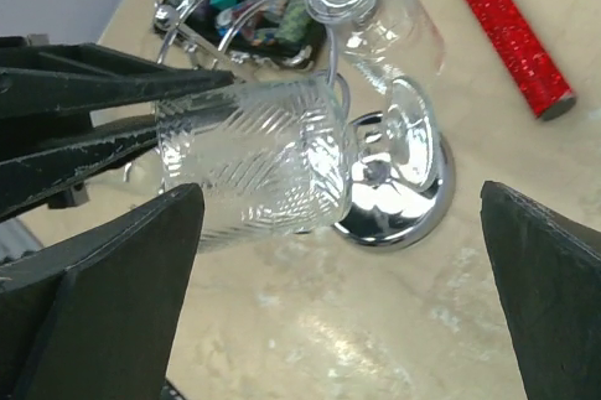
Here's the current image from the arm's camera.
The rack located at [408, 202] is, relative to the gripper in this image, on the right.
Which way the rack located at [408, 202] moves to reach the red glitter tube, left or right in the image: right.
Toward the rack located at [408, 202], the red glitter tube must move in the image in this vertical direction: down.
